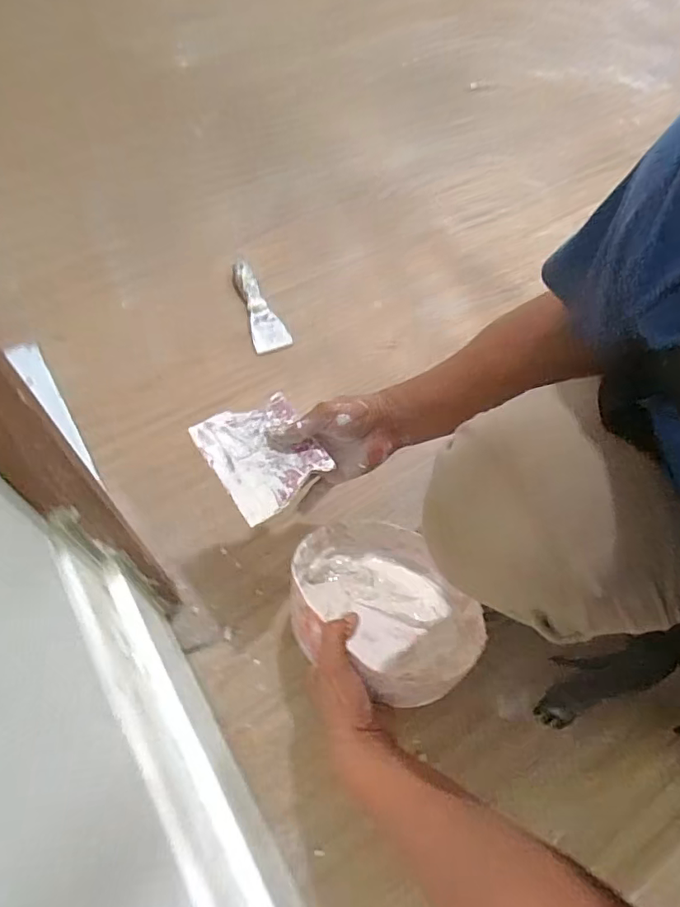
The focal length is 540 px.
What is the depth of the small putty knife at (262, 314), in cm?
88.4
